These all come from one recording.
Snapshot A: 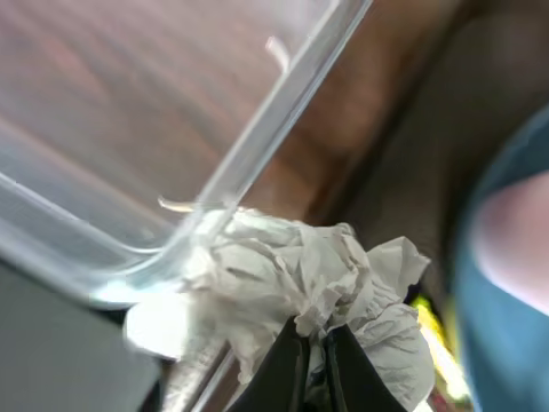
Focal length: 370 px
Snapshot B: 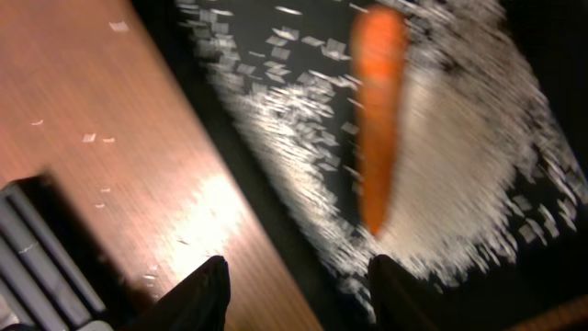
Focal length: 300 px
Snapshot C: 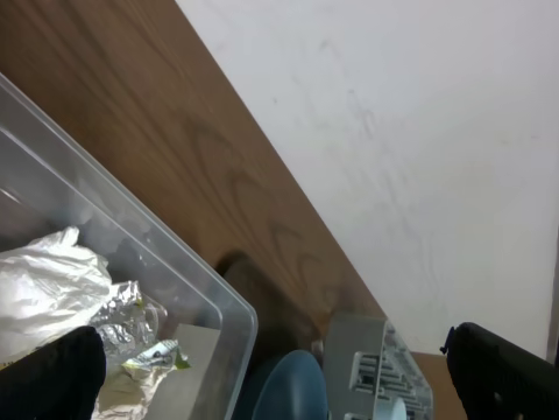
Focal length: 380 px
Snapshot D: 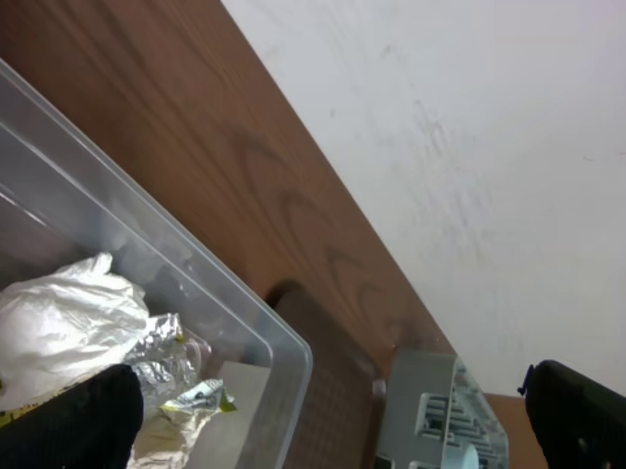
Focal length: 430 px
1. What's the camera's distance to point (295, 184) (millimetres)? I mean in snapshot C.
Depth: 611 millimeters.
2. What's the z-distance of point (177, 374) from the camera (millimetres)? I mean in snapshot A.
188 millimeters from the camera.
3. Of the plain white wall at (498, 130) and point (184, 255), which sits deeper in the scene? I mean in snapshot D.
The plain white wall at (498, 130) is deeper.
